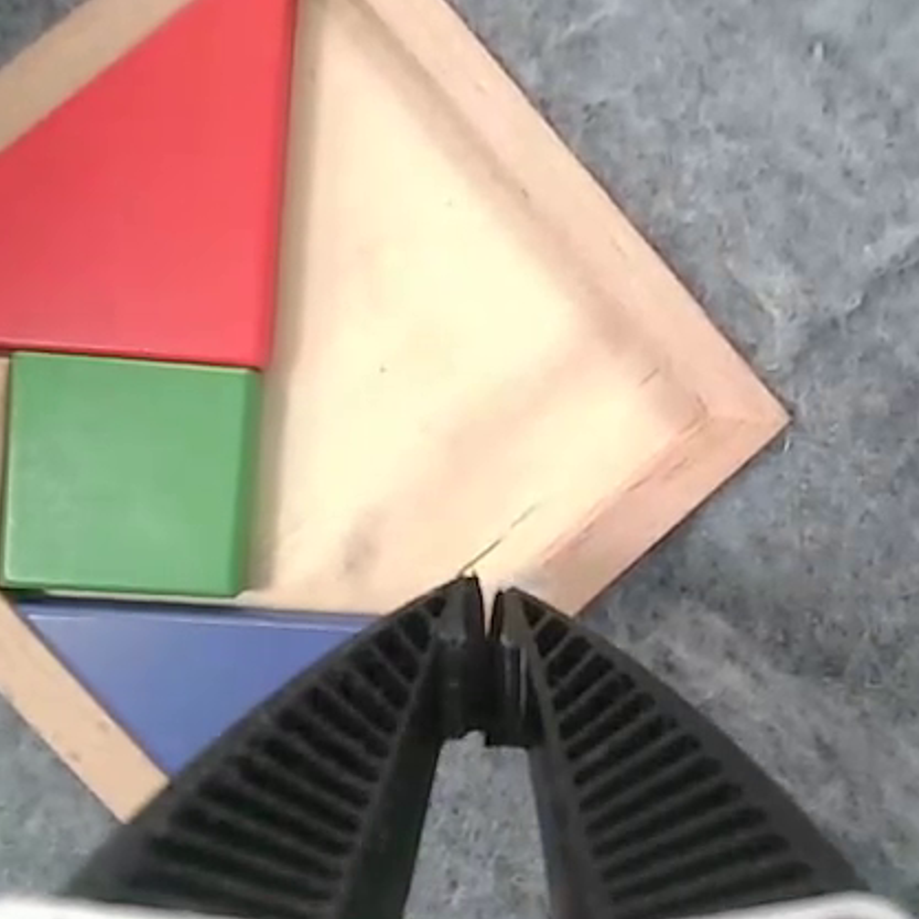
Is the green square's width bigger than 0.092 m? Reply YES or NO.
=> NO
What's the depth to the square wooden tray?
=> About 0.169 m
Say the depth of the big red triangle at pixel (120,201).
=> About 0.158 m
